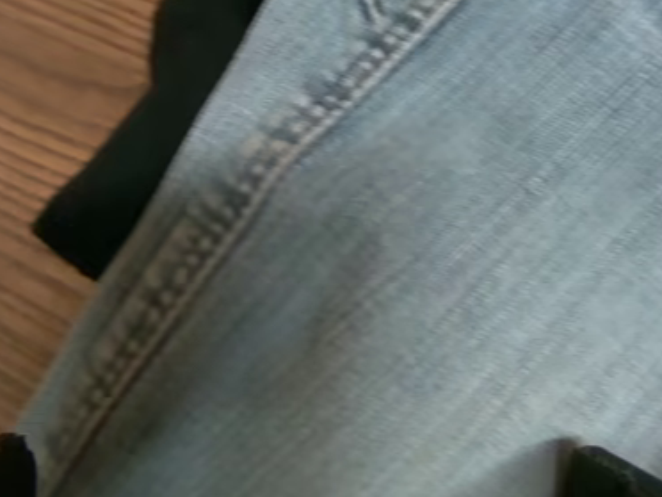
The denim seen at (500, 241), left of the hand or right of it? Right
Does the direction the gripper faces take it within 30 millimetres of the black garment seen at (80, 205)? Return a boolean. False
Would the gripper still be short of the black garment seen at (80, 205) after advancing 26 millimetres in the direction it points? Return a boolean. True
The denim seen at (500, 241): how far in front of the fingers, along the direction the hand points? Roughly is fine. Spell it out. Twenty-seven millimetres
